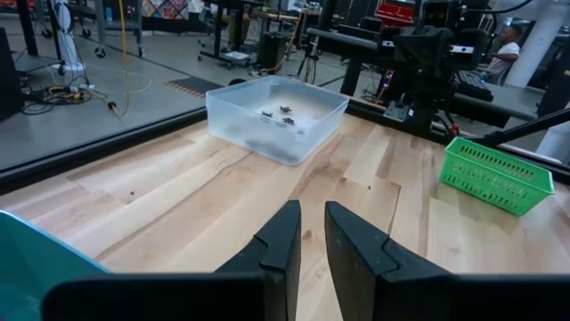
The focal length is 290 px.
### Range to the point at 541,268?
13.4 inches

### The point at 541,268 from the point at 194,175, distance?
17.2 inches

### Camera distance of the point at 261,257?
2.5 inches

